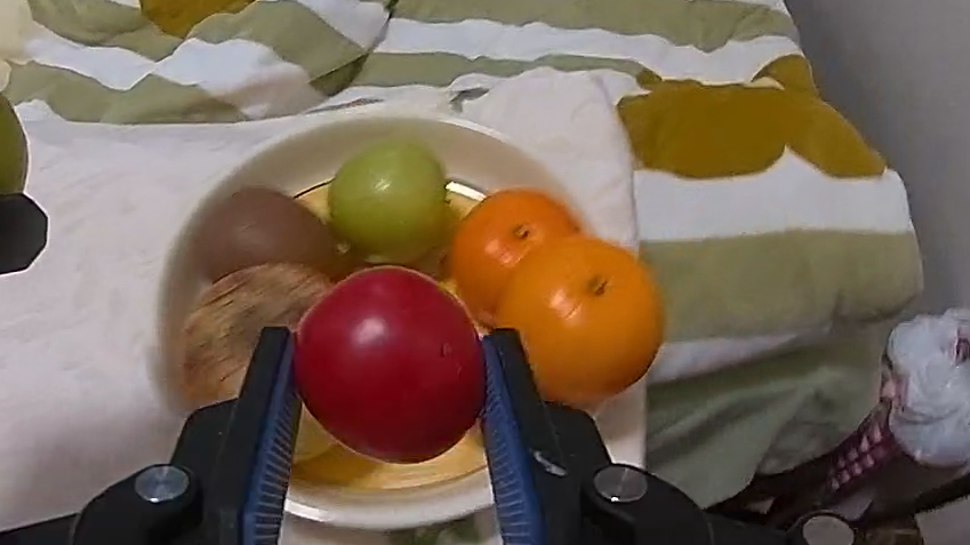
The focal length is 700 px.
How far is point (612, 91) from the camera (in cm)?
58.3
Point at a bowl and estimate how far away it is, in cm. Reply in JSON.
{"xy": [347, 490], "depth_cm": 24.7}
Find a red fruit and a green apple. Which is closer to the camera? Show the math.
Red fruit: pixel (385, 351), depth ≈ 10.2 cm
Green apple: pixel (385, 201), depth ≈ 29.4 cm
Comparison: 10.2 < 29.4
Closer: red fruit
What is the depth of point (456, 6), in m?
0.788
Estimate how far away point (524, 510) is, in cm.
7.4
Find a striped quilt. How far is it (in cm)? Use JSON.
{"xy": [271, 10], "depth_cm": 67.3}
